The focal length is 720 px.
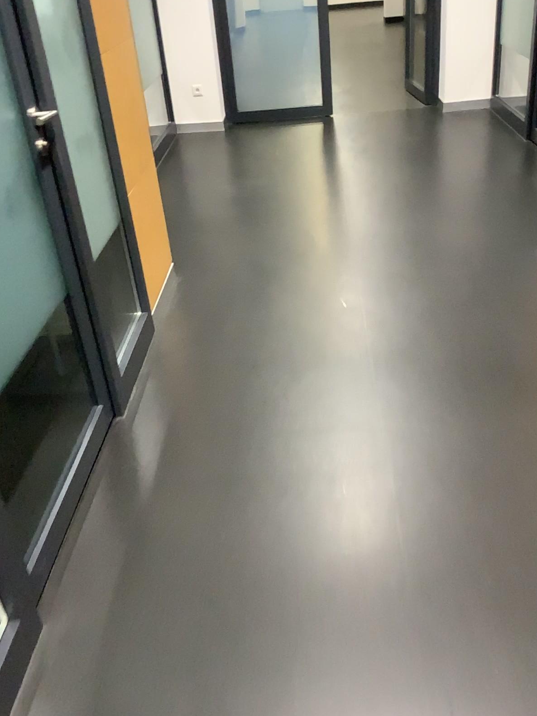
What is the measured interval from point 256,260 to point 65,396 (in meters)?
1.37

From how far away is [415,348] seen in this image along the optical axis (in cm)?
273

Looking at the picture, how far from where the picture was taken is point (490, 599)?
1.67 metres

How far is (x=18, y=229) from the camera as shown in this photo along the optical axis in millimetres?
1872

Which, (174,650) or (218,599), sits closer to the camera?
(174,650)

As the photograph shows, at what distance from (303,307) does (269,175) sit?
81.5 inches

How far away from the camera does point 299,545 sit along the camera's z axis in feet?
6.19

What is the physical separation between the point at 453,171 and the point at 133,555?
3.55 metres

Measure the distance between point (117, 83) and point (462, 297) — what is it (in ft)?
5.47

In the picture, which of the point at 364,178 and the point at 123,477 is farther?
the point at 364,178

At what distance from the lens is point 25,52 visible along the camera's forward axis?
195 centimetres

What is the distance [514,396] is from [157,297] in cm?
163

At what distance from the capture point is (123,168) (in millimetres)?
2925

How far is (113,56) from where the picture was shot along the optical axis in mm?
2743

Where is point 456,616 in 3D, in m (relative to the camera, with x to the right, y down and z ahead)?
(0.43, 0.60, 1.64)

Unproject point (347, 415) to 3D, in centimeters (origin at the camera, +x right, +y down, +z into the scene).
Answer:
(26, 19, 238)

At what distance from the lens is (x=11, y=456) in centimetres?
234

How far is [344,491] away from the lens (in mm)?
2059

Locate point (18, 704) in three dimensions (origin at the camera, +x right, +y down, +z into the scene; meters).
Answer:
(-0.54, 0.75, 1.55)

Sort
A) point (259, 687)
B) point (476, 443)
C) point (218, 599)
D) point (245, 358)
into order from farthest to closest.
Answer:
1. point (245, 358)
2. point (476, 443)
3. point (218, 599)
4. point (259, 687)

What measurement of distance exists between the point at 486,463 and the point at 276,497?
2.06 feet

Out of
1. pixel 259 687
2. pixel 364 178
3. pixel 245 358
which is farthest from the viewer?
pixel 364 178

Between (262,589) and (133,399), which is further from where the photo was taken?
(133,399)
